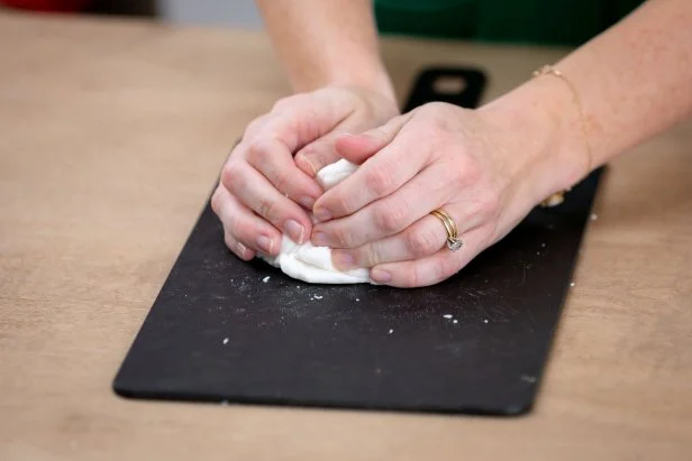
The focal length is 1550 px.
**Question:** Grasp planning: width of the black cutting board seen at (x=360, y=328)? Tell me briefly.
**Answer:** Roughly 21.0 centimeters.

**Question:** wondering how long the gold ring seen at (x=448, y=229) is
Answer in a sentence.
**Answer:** My estimate is 2.2 centimeters.

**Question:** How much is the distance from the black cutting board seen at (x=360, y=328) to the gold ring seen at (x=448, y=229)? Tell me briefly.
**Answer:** ~6.8 centimeters

